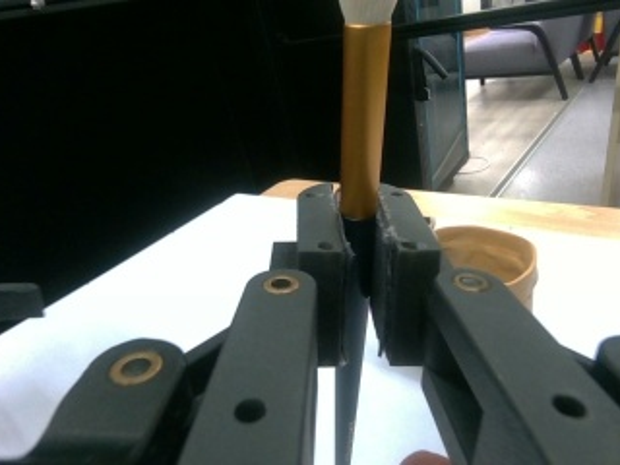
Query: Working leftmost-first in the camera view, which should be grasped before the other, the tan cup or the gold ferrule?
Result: the gold ferrule
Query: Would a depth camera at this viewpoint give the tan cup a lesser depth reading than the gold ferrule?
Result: no
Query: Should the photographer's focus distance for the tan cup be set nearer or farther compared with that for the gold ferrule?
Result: farther
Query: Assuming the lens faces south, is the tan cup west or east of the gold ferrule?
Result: west
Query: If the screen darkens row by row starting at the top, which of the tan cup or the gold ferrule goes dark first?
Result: the gold ferrule
